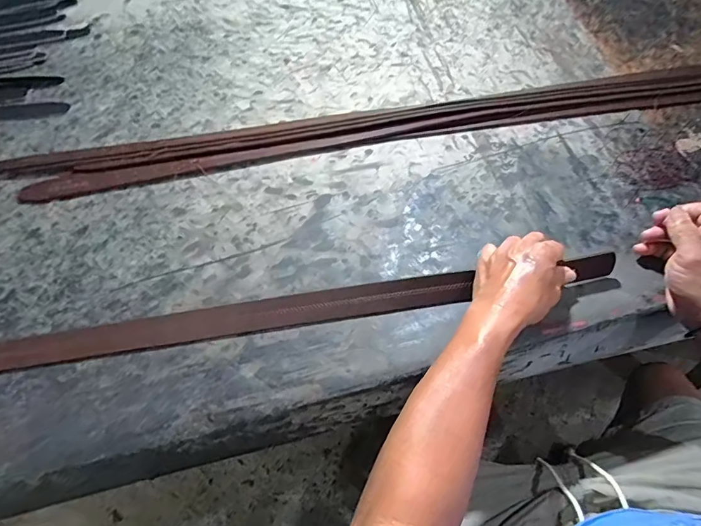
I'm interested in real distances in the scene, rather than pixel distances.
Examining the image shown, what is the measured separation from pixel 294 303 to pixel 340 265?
74 millimetres

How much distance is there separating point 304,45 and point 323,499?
99.1cm

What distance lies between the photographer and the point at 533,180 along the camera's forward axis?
573 millimetres

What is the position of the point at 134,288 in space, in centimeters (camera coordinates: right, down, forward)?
(-25.0, 3.0, 55.9)

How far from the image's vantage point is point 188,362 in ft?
1.644

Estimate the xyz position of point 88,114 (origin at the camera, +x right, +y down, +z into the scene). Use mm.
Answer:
(-396, -227, 736)

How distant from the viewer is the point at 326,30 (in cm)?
77.9

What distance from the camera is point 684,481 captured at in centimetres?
46.2

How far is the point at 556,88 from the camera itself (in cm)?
64.5

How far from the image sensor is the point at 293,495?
111.7 cm

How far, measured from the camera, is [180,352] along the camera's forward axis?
508 mm

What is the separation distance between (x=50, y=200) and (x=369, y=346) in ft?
1.579

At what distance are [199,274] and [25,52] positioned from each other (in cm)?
57.4

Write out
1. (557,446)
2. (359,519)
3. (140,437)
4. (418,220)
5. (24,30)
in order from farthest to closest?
(557,446), (24,30), (418,220), (140,437), (359,519)

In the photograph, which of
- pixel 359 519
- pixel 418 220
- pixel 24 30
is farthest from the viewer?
pixel 24 30

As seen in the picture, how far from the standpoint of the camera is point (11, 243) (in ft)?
2.016

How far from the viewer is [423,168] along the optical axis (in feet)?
1.991

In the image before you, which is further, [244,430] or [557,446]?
[557,446]

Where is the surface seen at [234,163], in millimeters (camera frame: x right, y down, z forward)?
(-157, -137, 644)

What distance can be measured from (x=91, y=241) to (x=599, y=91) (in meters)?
0.718

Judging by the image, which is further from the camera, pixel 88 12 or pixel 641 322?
pixel 88 12

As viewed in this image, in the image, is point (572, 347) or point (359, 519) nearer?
point (359, 519)

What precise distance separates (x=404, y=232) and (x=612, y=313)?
9.91 inches
